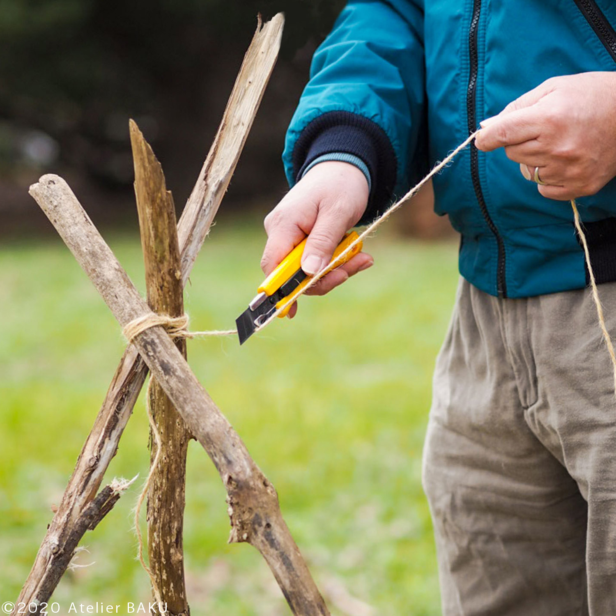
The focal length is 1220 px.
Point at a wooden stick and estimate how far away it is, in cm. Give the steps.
Position in the image: (132, 363)
Opposite edges: (29, 604), (279, 13)
Size in pixels = sqrt((279 - 29)^2 + (604 - 13)^2) = 642 px
True size ≈ 75.0 cm
Distance = focal length * true size / size in pixels = 1220 * 75.0 / 642 = 142.5 cm
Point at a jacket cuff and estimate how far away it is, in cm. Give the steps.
Position in the image: (355, 145)
Opposite edges: (310, 123), (395, 185)
Size in pixels = sqrt((395 - 310)^2 + (185 - 123)^2) = 105 px
True size ≈ 12.9 cm
Distance = focal length * true size / size in pixels = 1220 * 12.9 / 105 = 149.9 cm
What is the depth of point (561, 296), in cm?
144.1
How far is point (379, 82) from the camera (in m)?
1.511
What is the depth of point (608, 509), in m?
1.406
